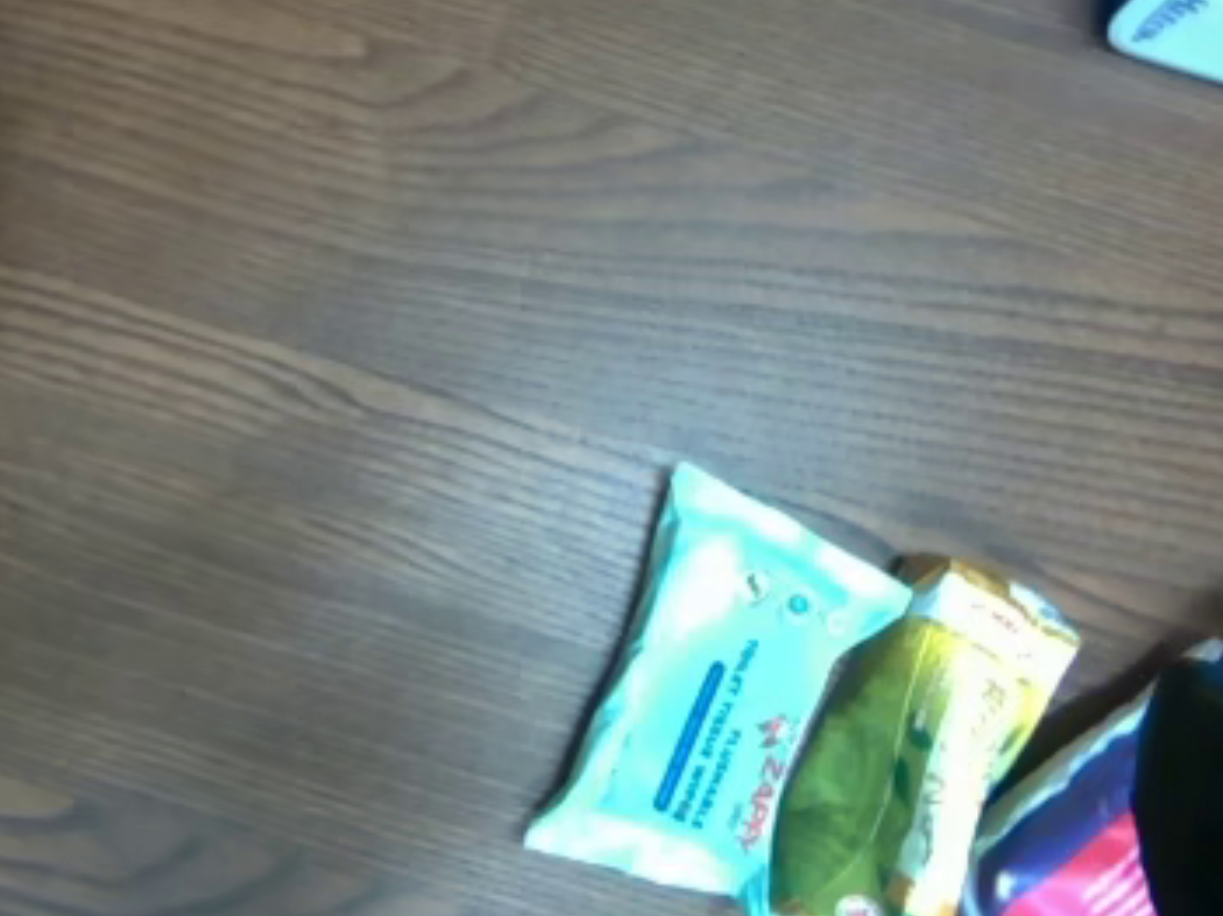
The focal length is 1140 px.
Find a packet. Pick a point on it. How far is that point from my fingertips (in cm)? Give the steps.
Where the fingertips would meet: pixel (516, 724), depth ≈ 9.5 cm
Packet: pixel (756, 603), depth ≈ 37.3 cm
Forward = object depth − fingertip depth = 37.3 − 9.5 = 27.8 cm
Right of the fingertips ≈ 7.6 cm
Down from the fingertips ≈ 5.8 cm
Total distance = √(forward² + right² + down²) = √(27.8² + 7.6² + 5.8²) = 29.4 cm
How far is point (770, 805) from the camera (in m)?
0.359
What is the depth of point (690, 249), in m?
0.424
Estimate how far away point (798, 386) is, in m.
0.417
